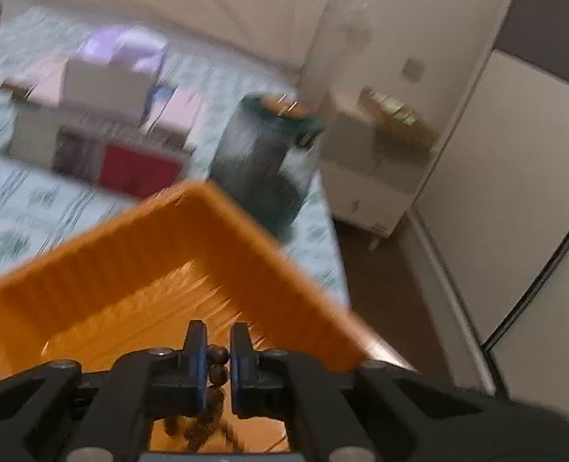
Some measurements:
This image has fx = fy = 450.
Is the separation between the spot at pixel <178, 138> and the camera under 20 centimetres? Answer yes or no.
no
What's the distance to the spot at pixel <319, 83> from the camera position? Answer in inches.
Estimated at 66.8 inches.
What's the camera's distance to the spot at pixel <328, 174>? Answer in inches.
62.4 inches from the camera.
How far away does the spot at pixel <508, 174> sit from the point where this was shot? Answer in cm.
137.3 centimetres or so.
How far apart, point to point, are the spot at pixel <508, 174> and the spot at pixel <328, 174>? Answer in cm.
Around 64.5 centimetres.
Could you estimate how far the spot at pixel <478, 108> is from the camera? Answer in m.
1.631 metres from the camera.
